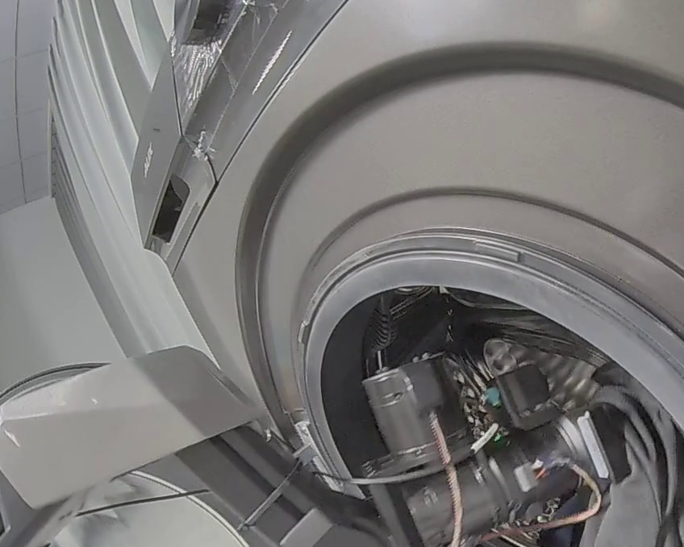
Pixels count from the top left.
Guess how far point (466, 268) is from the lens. 16.1 centimetres
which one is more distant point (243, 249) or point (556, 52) Point (243, 249)
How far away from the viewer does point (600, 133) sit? 10.9 centimetres
